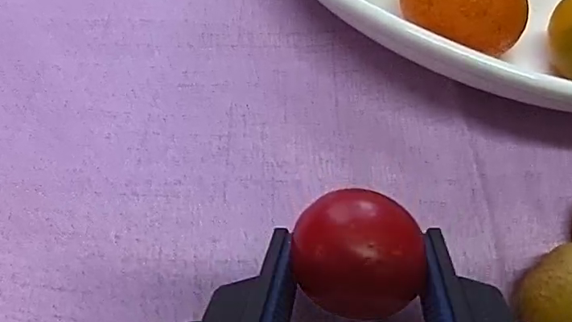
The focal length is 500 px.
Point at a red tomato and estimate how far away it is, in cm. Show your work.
Pixel: (359, 253)
Edge pixels: (292, 254), (425, 254)
Size in the image = 425 − 292 = 133 px
Actual size ≈ 3.0 cm
Distance from the camera = focal length × actual size / size in the image = 500 × 3.0 / 133 = 11.3 cm
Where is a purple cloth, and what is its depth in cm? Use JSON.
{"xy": [41, 75], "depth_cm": 15.7}
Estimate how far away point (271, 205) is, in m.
0.141
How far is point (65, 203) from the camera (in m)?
0.132
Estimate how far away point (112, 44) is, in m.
0.170
